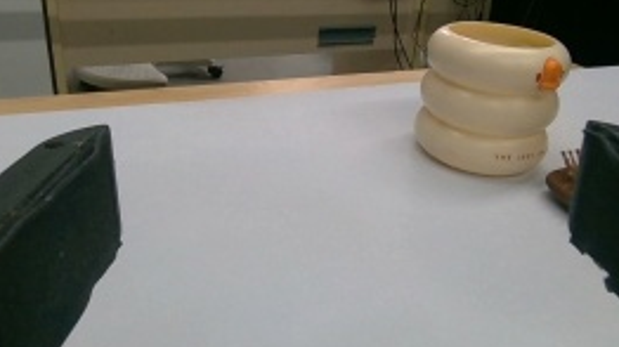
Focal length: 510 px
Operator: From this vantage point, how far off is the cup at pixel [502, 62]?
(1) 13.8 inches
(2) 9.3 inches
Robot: 1
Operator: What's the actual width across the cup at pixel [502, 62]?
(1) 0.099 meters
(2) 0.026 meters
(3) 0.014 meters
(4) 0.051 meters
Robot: 1
